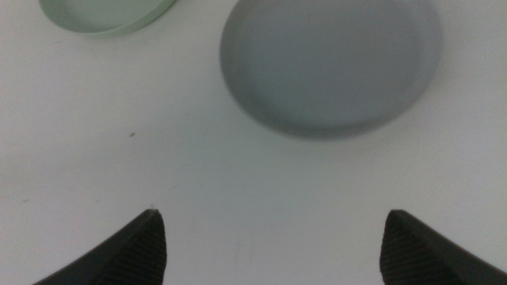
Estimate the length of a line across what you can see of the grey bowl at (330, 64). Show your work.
Actual size ~ 17.9 cm
Opposite edges: (221, 69), (436, 69)
Apparent size = 436 - 221 = 215 px
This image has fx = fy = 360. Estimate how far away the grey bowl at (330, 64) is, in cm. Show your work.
Distance = focal length * actual size / apparent size = 360 * 17.9 / 215 = 30.0 cm
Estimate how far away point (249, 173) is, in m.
0.298
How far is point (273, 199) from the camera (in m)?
0.286
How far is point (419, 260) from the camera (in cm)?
9.4
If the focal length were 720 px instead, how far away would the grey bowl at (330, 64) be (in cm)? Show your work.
Distance = focal length * actual size / apparent size = 720 * 17.9 / 215 = 59.9 cm
